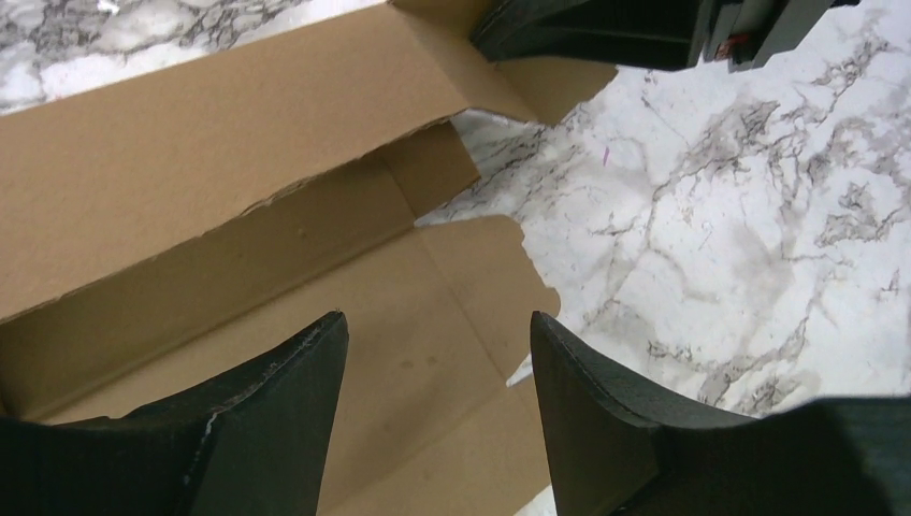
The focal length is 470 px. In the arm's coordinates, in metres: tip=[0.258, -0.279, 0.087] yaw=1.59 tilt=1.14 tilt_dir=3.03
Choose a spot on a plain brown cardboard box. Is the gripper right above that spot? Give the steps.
Plain brown cardboard box: at (239, 203)
Where the gripper would land: (402, 340)
Error right in the picture: about -0.058 m
Error up in the picture: about 0.025 m
Picture right, in the arm's axes = (cos(yaw), sin(yaw)) = (cos(1.59), sin(1.59)) = (-0.019, 1.000)
Picture up, in the arm's axes = (-sin(yaw), cos(yaw)) = (-1.000, -0.019)
Move = error right * picture right + error up * picture up = -0.058 * (-0.019, 1.000) + 0.025 * (-1.000, -0.019) = (-0.024, -0.058) m
New position = tip + move = (0.258, -0.279) + (-0.024, -0.058) = (0.234, -0.337) m
Distance to move = sqrt((-0.024)^2 + (-0.058)^2) = 0.063 m
Lined up (within 0.02 m)? 0.063 >= 0.02, so no
